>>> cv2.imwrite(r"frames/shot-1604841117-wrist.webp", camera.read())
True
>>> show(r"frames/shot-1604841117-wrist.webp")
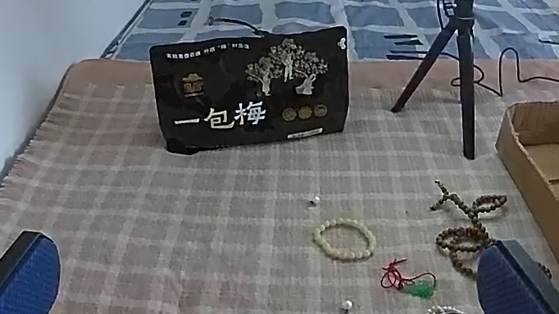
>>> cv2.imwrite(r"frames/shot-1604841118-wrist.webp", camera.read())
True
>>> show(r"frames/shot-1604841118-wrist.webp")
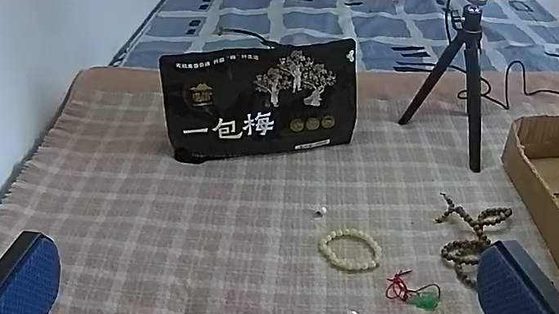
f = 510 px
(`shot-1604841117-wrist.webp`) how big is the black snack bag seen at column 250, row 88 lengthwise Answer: 9.4 inches
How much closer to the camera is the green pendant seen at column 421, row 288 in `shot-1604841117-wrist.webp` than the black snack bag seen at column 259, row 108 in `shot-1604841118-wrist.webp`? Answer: 7.4 inches
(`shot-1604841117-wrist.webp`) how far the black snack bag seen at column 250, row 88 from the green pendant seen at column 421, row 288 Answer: 12.0 inches
